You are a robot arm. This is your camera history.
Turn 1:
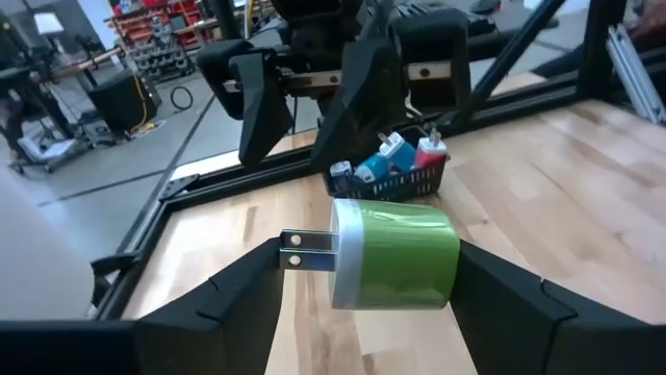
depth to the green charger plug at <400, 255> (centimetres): 8.7
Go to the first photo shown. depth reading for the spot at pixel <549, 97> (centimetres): 53.8
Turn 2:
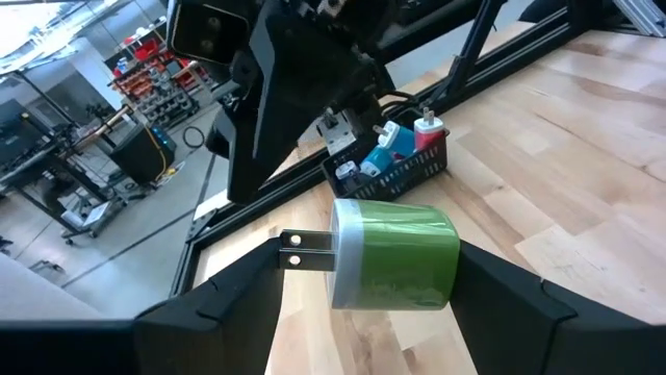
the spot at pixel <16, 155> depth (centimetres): 335.6
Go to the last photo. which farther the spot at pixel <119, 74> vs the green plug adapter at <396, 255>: spot at pixel <119, 74>
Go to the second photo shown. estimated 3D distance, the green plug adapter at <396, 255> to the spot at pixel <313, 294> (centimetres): 31.7
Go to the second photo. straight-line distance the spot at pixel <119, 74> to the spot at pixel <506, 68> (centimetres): 542.3
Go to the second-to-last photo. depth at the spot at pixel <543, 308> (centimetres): 6.2
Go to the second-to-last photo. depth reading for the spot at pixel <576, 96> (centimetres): 53.5
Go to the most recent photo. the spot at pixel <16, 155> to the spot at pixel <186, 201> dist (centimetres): 183.3
